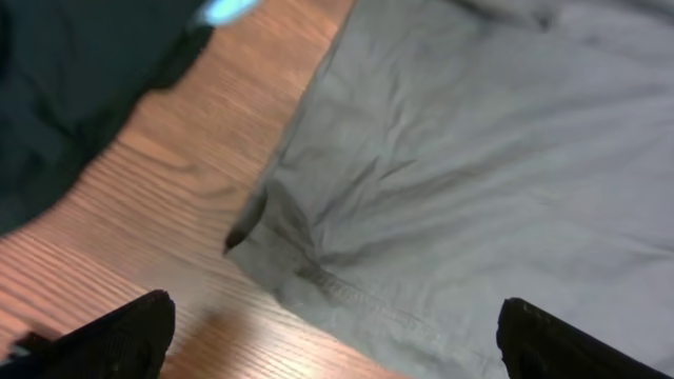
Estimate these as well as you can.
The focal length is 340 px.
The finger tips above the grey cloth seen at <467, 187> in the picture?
No

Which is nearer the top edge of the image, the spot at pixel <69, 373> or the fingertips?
The fingertips

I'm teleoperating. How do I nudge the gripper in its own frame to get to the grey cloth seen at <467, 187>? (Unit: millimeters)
Right 111 millimeters, down 56 millimeters, forward 195 millimeters

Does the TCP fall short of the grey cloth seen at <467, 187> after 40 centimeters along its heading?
No

